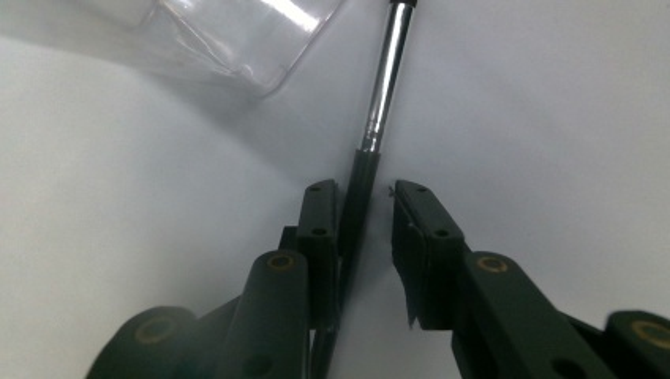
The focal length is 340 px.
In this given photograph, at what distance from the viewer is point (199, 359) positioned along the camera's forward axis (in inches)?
2.05

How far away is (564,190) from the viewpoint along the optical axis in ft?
0.345

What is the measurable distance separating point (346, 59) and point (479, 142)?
4.7 centimetres

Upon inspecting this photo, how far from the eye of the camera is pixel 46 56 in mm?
102

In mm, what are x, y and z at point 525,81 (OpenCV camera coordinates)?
(56, -31, 99)

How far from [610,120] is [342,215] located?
0.084m

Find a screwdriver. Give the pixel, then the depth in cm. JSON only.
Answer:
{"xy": [372, 166], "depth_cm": 9.7}

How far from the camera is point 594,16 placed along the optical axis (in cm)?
9.5

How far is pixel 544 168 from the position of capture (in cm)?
10.4

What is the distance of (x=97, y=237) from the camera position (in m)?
0.113

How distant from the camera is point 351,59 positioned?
9.9cm

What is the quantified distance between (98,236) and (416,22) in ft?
0.394

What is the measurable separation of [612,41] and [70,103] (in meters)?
0.160

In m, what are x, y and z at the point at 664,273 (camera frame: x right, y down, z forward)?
(0.106, 0.027, 0.109)

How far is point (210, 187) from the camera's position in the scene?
108mm
